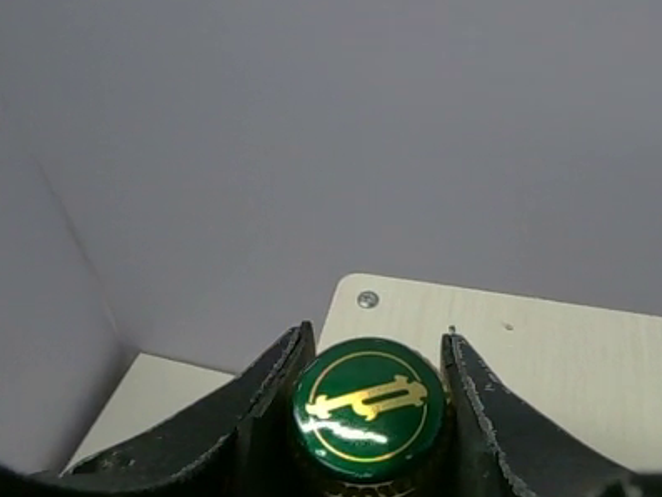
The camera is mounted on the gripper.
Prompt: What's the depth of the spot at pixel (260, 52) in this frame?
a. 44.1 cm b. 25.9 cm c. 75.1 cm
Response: a. 44.1 cm

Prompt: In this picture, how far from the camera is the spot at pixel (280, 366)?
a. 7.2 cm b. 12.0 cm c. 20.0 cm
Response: b. 12.0 cm

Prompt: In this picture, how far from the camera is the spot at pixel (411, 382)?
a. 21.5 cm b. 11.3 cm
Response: b. 11.3 cm

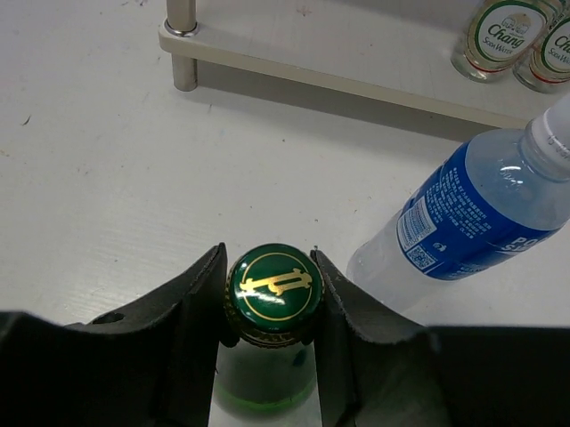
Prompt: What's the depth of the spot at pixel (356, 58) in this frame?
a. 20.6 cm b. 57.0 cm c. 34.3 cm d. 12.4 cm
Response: c. 34.3 cm

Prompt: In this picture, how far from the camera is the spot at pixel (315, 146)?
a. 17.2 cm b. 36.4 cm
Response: b. 36.4 cm

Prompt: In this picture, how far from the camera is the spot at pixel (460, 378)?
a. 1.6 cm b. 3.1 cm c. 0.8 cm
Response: b. 3.1 cm

